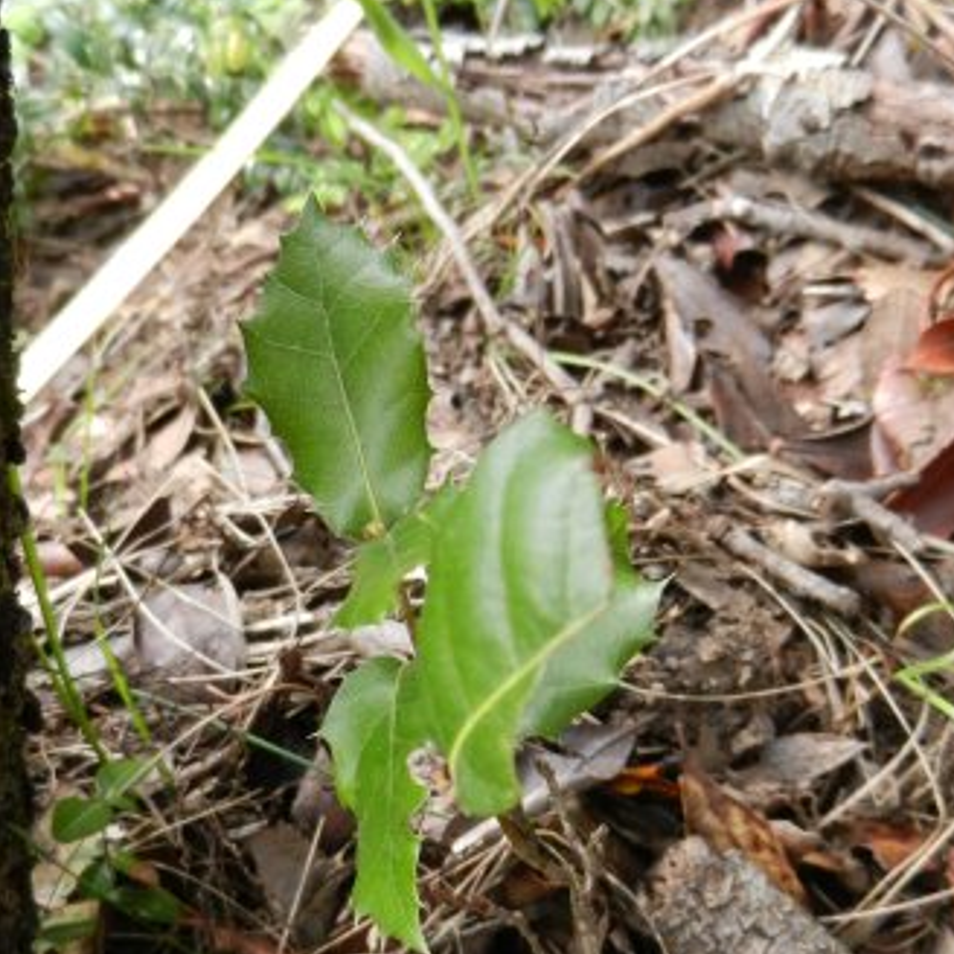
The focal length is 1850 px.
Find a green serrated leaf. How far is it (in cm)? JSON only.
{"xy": [522, 609], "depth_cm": 17.6}
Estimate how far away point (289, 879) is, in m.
0.295
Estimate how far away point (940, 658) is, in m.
0.324
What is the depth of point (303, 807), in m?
0.302
